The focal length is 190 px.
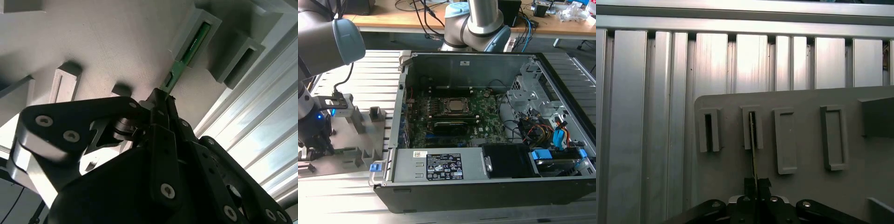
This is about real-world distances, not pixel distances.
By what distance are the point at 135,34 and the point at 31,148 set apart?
0.353ft

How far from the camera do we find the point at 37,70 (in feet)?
0.526

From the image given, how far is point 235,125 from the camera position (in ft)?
0.625

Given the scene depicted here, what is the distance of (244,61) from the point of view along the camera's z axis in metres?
0.130

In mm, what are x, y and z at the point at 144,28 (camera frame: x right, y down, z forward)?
(-3, -62, 139)

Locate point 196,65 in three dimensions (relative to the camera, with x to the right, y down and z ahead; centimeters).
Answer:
(3.9, -3.7, 15.2)

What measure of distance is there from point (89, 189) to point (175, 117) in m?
0.085

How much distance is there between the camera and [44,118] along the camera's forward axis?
0.076 metres

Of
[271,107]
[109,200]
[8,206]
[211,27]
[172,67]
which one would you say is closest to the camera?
[109,200]

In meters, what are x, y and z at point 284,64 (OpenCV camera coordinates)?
(0.116, -0.039, 0.155)

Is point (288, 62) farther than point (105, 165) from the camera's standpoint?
Yes

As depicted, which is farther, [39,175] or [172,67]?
[172,67]

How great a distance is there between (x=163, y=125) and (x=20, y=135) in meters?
0.070

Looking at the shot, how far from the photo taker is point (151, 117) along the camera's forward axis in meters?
0.113

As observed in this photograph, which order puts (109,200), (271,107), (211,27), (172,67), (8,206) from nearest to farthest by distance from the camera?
(109,200)
(211,27)
(172,67)
(271,107)
(8,206)

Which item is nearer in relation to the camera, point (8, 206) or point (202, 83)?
point (202, 83)

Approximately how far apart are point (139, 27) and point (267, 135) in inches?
6.72

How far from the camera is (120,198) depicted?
0.206ft

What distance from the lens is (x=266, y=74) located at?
0.160 meters

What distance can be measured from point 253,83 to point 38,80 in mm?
195

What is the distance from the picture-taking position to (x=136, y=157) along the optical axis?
8.3cm

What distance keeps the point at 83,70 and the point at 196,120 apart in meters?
0.115

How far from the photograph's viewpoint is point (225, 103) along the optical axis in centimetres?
17.7
